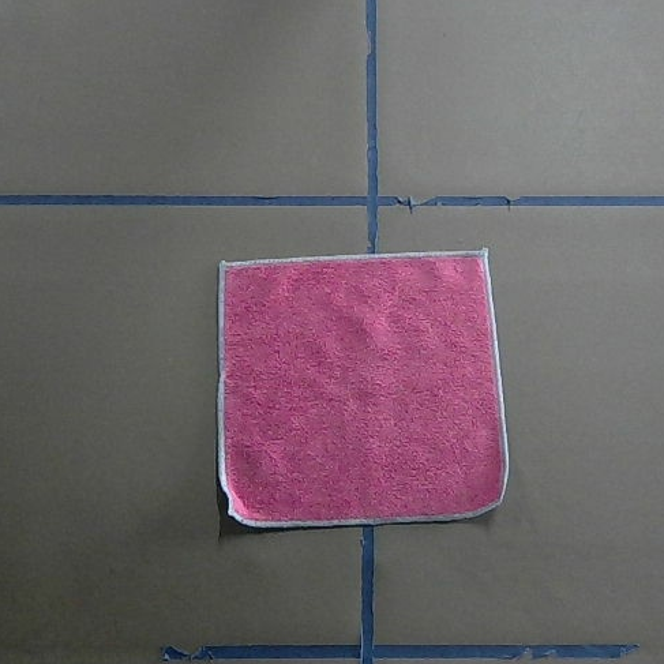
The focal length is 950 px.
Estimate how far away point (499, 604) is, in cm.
76.6
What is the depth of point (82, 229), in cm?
88.7
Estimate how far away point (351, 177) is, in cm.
90.2
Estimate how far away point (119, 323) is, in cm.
85.3
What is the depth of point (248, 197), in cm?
89.8
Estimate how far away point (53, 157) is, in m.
0.908
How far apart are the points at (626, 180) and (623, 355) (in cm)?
17.4
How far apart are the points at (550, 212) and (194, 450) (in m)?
0.389
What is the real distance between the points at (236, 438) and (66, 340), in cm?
18.3
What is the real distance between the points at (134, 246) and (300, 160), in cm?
17.6
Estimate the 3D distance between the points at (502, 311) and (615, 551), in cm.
22.7
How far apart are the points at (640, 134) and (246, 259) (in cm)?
39.9
